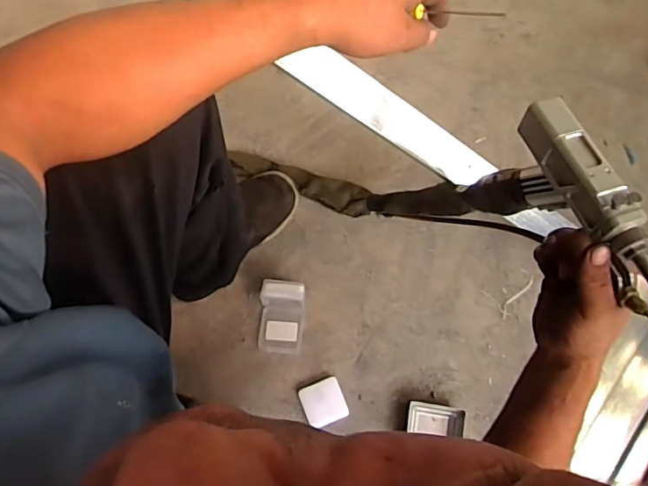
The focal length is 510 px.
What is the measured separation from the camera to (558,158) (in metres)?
0.43

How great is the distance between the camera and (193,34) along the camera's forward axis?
1.095 feet

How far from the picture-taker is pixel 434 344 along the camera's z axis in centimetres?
82.5

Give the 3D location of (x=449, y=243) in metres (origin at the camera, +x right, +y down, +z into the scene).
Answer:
(0.210, 0.001, 0.843)

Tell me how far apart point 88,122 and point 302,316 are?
1.780 ft

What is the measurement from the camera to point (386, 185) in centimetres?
86.6

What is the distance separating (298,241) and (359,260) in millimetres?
107

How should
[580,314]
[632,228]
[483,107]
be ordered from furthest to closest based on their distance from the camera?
[483,107] > [580,314] > [632,228]

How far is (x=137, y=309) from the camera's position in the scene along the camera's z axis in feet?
1.52

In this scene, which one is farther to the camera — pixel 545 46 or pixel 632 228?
pixel 545 46

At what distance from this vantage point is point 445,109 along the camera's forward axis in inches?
35.90

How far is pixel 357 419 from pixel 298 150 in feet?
1.53

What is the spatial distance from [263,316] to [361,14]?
55.4cm

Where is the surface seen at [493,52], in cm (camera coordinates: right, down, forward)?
(31.2, -35.1, 92.9)

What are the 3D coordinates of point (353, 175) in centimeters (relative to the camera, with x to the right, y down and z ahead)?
(5.3, -12.0, 89.3)

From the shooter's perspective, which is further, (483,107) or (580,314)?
(483,107)

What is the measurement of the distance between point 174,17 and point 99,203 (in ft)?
0.53

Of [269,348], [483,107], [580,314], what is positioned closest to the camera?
[580,314]

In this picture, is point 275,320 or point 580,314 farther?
point 275,320

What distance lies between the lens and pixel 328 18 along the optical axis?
0.36m

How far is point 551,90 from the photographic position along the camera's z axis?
0.95 meters

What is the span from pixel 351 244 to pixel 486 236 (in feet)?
0.74

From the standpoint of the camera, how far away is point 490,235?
2.764ft
